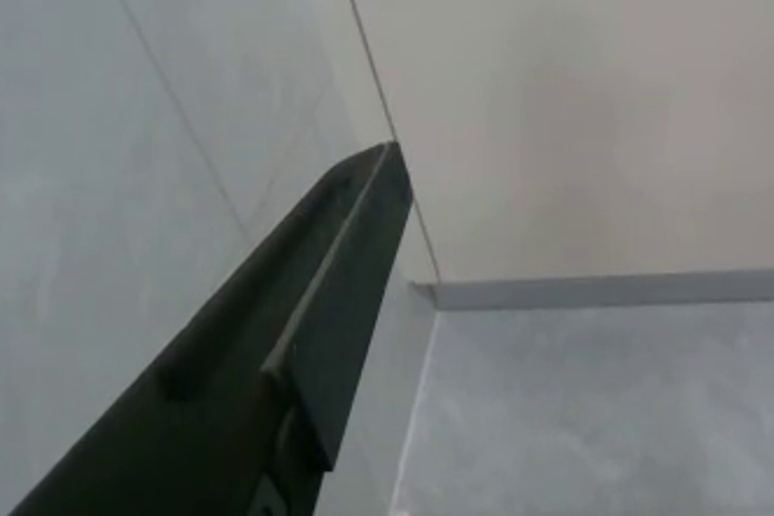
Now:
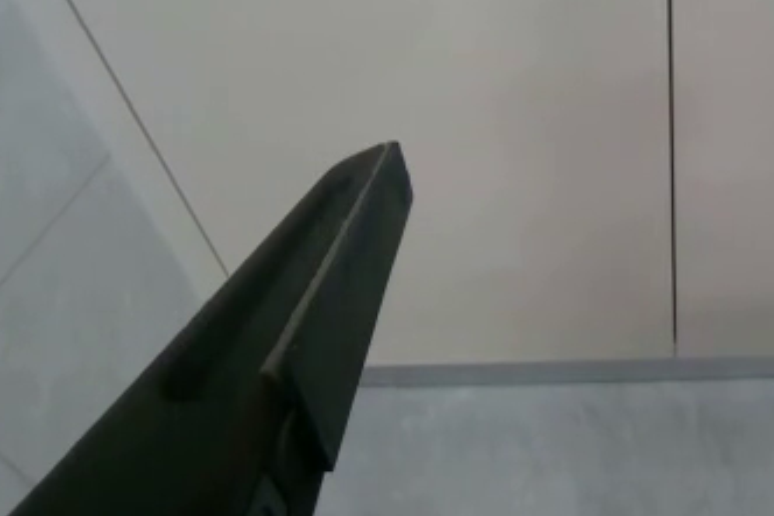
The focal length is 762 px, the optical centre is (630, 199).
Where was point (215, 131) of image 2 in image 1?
[430, 47]
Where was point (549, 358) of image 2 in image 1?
[684, 268]
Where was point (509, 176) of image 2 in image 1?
[678, 88]
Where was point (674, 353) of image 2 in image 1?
out of view
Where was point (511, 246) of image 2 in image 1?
[669, 156]
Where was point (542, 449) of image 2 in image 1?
[669, 358]
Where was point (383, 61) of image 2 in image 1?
out of view
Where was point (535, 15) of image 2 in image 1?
out of view
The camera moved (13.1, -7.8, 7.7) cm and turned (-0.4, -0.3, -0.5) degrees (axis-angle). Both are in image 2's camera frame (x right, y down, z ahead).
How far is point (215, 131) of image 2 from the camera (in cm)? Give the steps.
In image 1: (430, 47)
Lens distortion: small
Without the rotation = (430, 47) rotated by (0.4, 0.3, 0.5) degrees = (435, 40)
Disparity in x = 435 - 215 = 220 px
Pixels from centre = 435 - 630 = -195 px
Depth = (focal length * move right - pixels from centre * move ahead) / disparity = (762 * 13.1 - (-195) * 7.7) / 220 = (9982.2 - (-1501.5)) / 220 = 11483.7 / 220 = 52.2 cm
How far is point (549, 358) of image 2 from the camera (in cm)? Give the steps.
In image 1: (684, 268)
Lens distortion: small
Without the rotation = (684, 268) rotated by (0.4, 0.3, 0.5) degrees = (687, 263)
Disparity in x = 687 - 549 = 138 px
Pixels from centre = 687 - 630 = 57 px
Depth = (focal length * move right - pixels from centre * move ahead) / disparity = (762 * 13.1 - 57 * 7.7) / 138 = (9982.2 - 438.9) / 138 = 9543.3 / 138 = 69.2 cm
